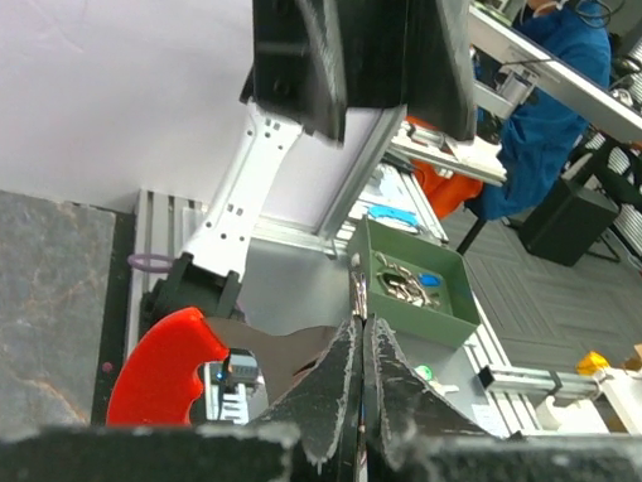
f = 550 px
[INFO] distant one of the spot at (275,148), the spot at (4,48): the spot at (4,48)
[INFO] nearer of the spot at (608,271) and the spot at (423,6): the spot at (423,6)
[INFO] the spot at (508,329) camera distance: 237.5 centimetres
